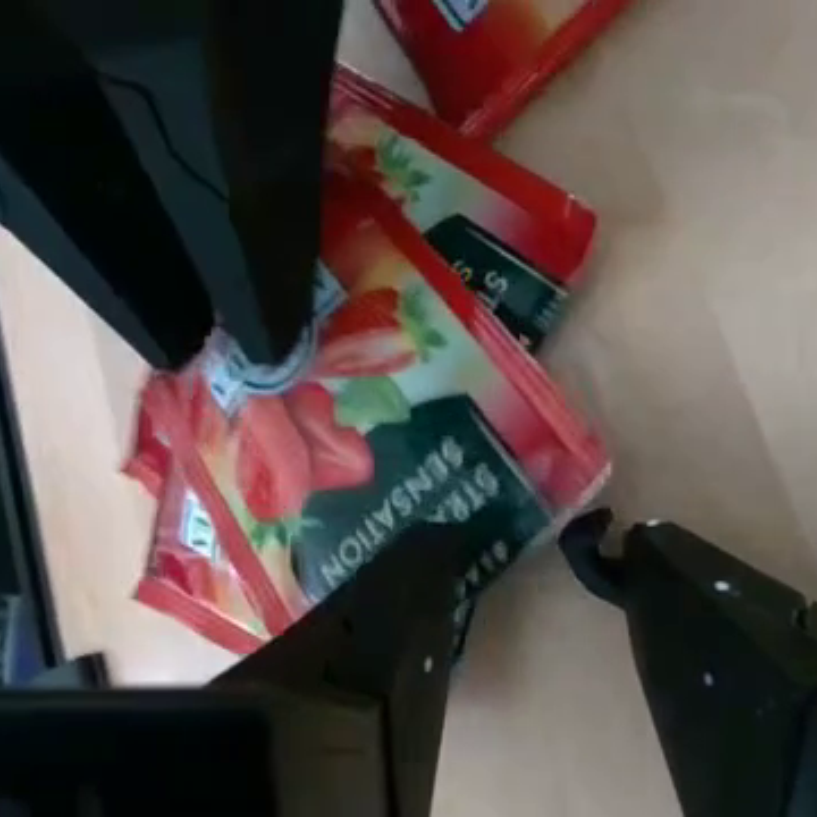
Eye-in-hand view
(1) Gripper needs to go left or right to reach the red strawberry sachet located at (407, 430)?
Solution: left
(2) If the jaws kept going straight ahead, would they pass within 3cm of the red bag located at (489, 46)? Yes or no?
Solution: No
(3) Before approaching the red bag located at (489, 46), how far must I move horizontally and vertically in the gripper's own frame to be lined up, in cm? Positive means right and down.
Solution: [-0.8, -6.9]
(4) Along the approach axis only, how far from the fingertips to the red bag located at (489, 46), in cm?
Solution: 3.4
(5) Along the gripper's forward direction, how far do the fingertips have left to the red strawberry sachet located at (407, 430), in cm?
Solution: 1.0
